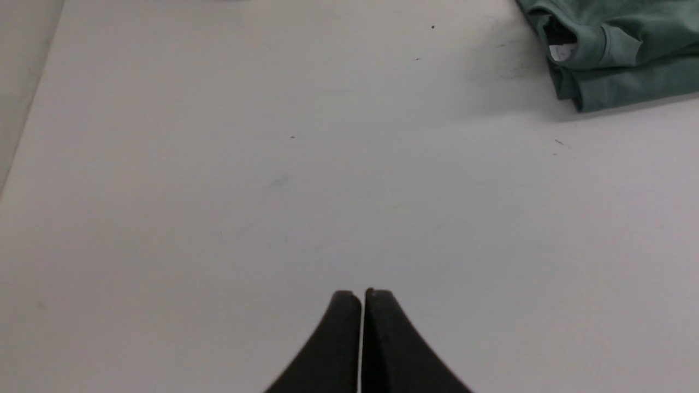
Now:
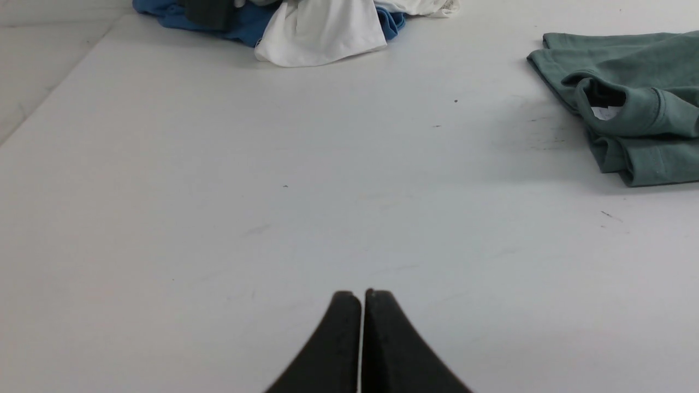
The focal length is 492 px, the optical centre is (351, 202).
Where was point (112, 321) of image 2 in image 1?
[186, 275]
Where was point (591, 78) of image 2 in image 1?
[550, 15]
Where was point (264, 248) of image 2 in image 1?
[288, 202]
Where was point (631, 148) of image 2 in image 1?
[581, 81]
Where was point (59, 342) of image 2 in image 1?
[152, 296]
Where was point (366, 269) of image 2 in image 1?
[371, 212]
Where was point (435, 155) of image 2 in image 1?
[417, 94]
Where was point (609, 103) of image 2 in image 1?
[564, 39]
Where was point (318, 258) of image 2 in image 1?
[332, 206]
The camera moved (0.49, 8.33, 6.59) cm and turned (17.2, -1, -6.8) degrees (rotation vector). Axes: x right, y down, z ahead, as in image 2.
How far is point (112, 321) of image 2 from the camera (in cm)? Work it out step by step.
Match in image 1: (186, 275)
Lens distortion: small
Corrected for the turn = (186, 275) rotated by (-17.2, 1, 6.8) degrees = (164, 414)
Parallax in y = 414 − 321 = 93 px
Pixels from centre = 414 − 202 = 212 px
Depth = (focal length × move down − pixels from centre × move ahead) ÷ parallax = (492 × 8.33 − 212 × 6.59) ÷ 93 = (4098.36 − 1397.08) ÷ 93 = 2701.28 ÷ 93 = 29.0 cm
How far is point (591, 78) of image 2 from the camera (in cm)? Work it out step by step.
Match in image 1: (550, 15)
Lens distortion: small
Corrected for the turn = (550, 15) rotated by (-17.2, 1, 6.8) degrees = (560, 193)
Parallax in y = 193 − 78 = 115 px
Pixels from centre = 193 − 202 = -9 px
Depth = (focal length × move down − pixels from centre × move ahead) ÷ parallax = (492 × 8.33 − (-9) × 6.59) ÷ 115 = (4098.36 − (-59.31)) ÷ 115 = 4157.67 ÷ 115 = 36.2 cm
